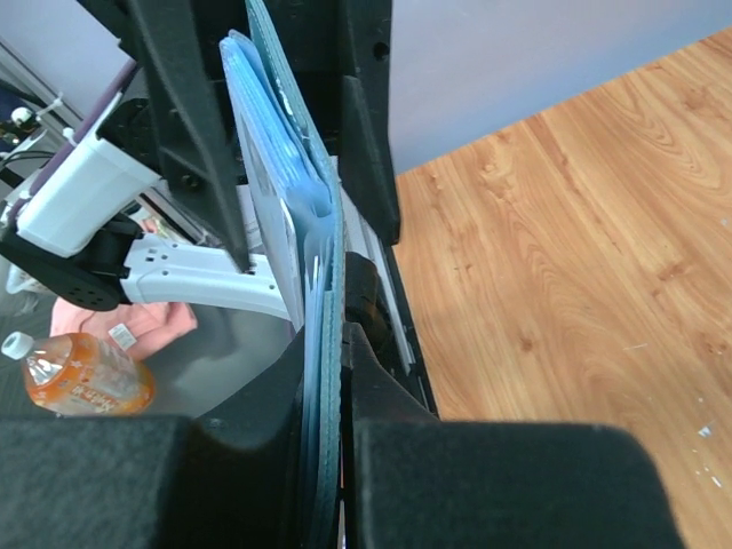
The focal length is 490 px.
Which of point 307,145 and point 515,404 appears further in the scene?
point 515,404

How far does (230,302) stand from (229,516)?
0.480 m

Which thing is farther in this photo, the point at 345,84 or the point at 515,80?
the point at 515,80

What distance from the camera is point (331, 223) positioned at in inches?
4.16

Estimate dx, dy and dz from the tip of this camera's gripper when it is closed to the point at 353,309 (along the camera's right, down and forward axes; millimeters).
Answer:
(-3, 17, 352)

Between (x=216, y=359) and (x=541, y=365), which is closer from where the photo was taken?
(x=541, y=365)

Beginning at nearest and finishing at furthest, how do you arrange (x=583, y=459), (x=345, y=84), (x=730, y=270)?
(x=583, y=459) < (x=345, y=84) < (x=730, y=270)

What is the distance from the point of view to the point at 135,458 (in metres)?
0.032

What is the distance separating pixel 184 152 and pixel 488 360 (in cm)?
43.3

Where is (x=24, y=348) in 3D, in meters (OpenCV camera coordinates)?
(-0.415, 0.090, 0.584)

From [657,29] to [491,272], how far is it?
17.12 inches

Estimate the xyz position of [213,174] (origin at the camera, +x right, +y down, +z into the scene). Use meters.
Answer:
(-0.056, -0.036, 0.177)

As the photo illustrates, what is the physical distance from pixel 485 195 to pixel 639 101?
0.239 meters

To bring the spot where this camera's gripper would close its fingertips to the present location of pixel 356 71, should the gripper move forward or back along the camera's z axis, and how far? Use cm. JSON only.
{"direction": "forward", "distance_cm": 4.9}

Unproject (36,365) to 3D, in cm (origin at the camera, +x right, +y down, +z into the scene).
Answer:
(-41.2, 11.3, 60.0)

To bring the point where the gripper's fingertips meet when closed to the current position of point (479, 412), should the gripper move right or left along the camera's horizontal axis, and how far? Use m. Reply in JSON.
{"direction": "right", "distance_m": 0.129}

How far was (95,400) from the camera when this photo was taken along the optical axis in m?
0.635

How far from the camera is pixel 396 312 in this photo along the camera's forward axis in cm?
63.4

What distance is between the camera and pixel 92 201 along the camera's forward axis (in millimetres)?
389

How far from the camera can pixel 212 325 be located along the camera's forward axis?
748 millimetres

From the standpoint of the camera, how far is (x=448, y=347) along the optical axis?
57.7cm

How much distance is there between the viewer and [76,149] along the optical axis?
0.360 meters

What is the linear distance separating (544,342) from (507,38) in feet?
1.368

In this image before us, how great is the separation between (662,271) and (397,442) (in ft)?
1.915

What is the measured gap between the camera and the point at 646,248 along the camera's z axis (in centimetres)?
54.8

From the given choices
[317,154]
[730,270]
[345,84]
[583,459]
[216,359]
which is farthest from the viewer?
[216,359]

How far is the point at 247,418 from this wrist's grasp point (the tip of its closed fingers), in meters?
0.072
